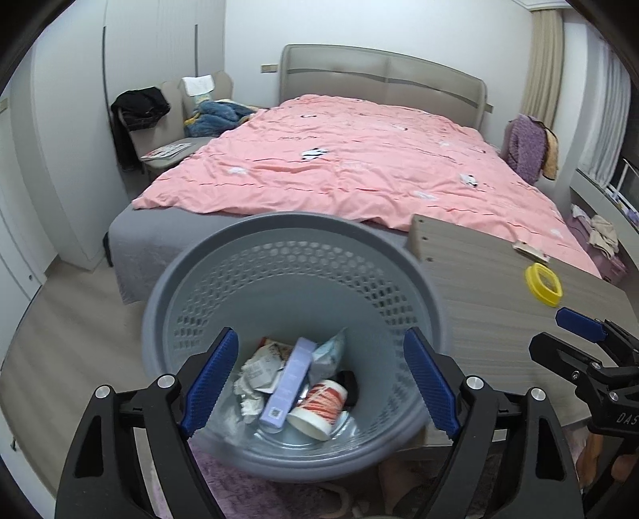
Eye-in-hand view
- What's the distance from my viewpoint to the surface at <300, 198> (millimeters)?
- 557 mm or so.
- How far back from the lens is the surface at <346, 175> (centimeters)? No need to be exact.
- Around 64 cm.
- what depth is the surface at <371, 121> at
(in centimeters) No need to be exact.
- 123 cm, roughly.
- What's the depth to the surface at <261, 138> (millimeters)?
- I'd estimate 919 mm.
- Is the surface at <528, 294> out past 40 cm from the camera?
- No
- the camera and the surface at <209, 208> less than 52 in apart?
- Yes
